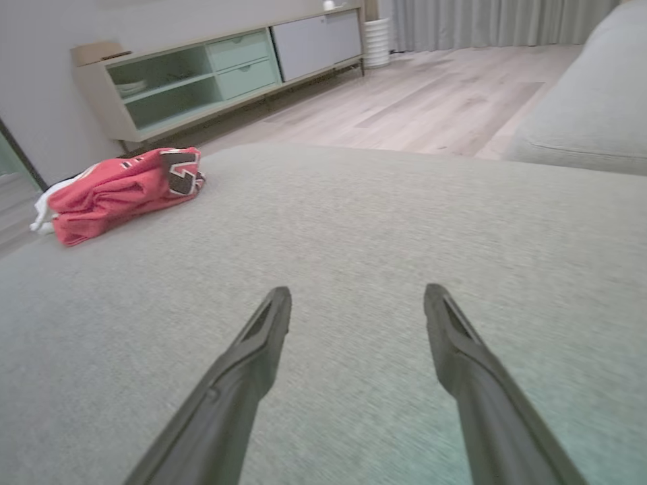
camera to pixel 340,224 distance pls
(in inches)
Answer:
10.1 inches.
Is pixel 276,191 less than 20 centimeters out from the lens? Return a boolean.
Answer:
false
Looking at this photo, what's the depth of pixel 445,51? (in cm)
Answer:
Around 324.9 centimeters.
